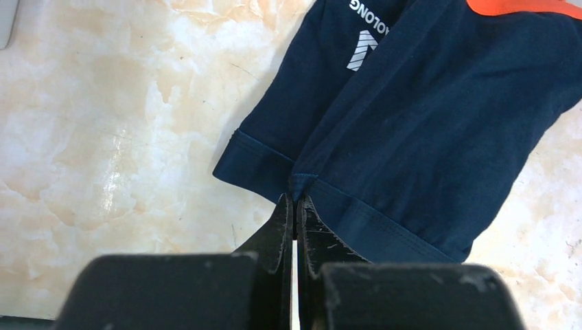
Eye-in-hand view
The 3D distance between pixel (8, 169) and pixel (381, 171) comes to 22 centimeters.
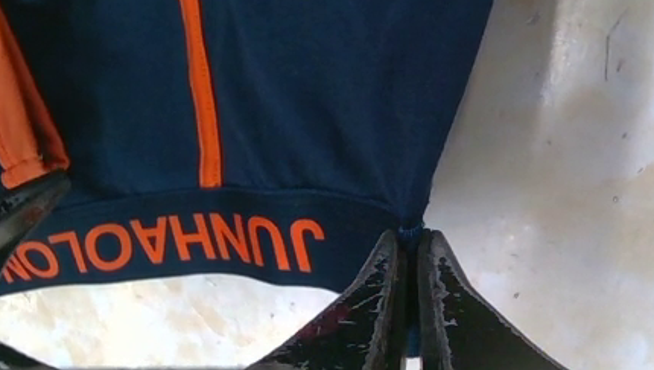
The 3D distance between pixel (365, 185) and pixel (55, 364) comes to 19 centimeters.
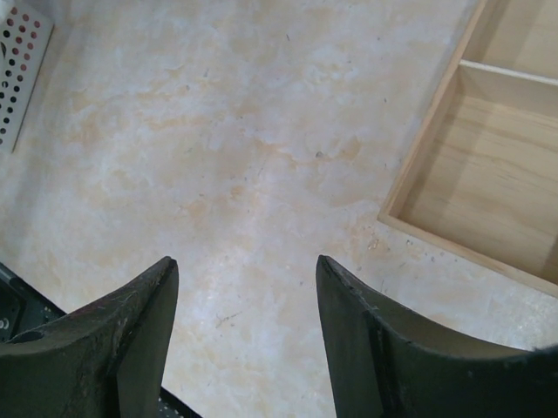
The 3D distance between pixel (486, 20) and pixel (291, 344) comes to 29 centimeters.
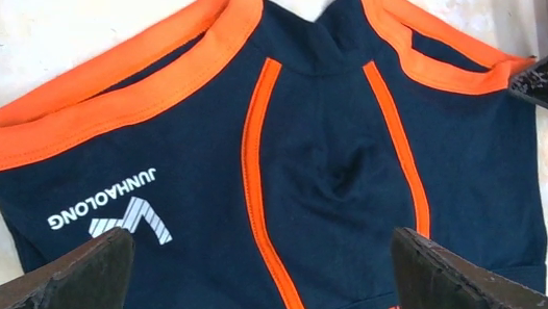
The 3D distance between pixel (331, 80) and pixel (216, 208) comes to 10 centimeters.
